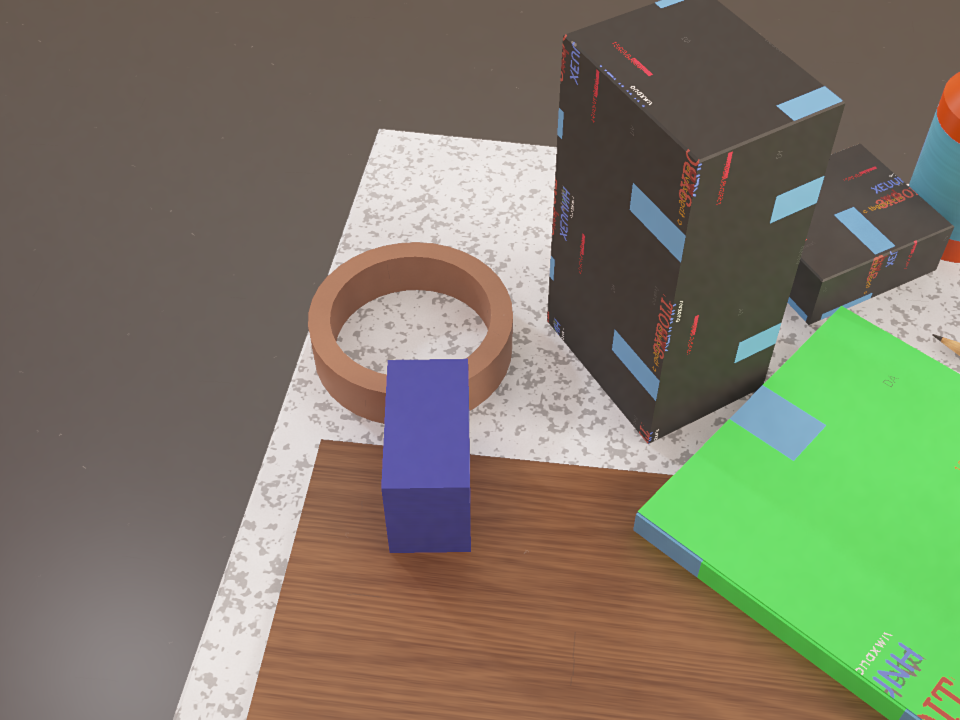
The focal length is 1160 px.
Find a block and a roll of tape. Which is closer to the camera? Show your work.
Block: at (427, 456), depth ≈ 46.1 cm
Roll of tape: at (400, 276), depth ≈ 58.0 cm
Comparison: 46.1 < 58.0
Answer: block
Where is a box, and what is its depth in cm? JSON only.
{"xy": [864, 237], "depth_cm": 56.6}
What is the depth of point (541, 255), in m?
0.605
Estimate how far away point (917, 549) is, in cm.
47.2
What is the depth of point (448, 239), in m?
0.613
